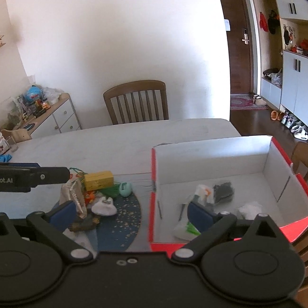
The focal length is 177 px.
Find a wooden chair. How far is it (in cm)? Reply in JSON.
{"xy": [136, 102], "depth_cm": 124.0}
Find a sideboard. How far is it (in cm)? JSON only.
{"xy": [58, 116], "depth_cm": 114.9}
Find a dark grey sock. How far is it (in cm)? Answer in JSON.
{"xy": [223, 189], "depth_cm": 32.9}
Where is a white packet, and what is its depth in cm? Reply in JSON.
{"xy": [201, 192], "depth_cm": 29.5}
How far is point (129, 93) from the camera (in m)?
1.208
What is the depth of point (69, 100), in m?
1.293
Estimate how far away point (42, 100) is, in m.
1.157
